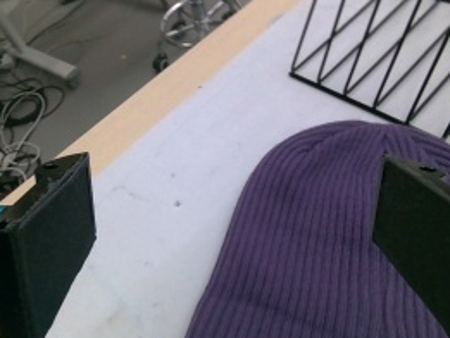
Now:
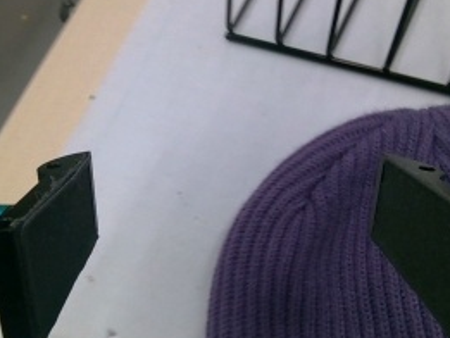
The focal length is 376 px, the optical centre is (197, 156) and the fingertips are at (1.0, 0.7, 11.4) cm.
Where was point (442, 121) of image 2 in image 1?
[392, 130]
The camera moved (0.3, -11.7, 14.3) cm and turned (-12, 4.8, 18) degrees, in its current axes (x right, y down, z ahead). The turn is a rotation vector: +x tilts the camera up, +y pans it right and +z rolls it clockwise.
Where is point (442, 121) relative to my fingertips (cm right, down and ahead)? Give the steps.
In image 1: (392, 130)
Lens distortion: small
With the camera's turn undone = (392, 130) rotated by (12, -4.8, -18) degrees = (333, -4)
Shift in y = -4 - 121 = -125 px
Pixels from centre = -4 - 156 = -160 px
Depth = (focal length * move down - pixels from centre * move ahead) / shift = (376 * (-11.7) - (-160) * 14.3) / (-125) = (-4399.2 - (-2288)) / (-125) = -2111.2 / (-125) = 16.9 cm
Right of the camera = (x - centre x) * depth / focal length = (442 - 197) * 16.9 / 376 = 11.0 cm
Down from the camera = (y - centre y) * depth / focal length = (121 - 156) * 16.9 / 376 = -1.6 cm
Offset = (right, down, depth) - fingertips = (11.0, -1.6, 16.9) - (1.0, 0.7, 11.4) = (10.0, -2.3, 5.5) cm
Is that point where the fingertips would close? no
